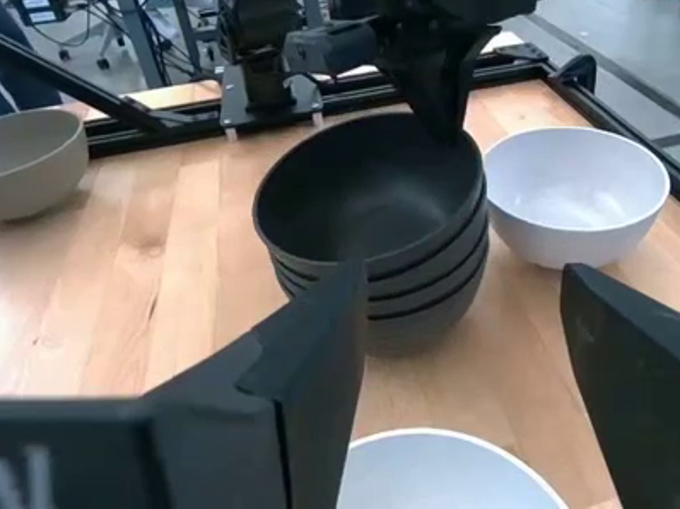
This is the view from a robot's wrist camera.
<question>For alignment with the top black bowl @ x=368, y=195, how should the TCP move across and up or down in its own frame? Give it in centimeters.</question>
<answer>5.0cm to the left, 9.5cm down</answer>
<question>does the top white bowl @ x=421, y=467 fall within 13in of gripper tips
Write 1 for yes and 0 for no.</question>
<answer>1</answer>
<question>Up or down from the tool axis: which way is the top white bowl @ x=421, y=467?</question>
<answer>down</answer>
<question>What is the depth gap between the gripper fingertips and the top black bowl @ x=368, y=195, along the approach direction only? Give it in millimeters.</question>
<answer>313mm</answer>
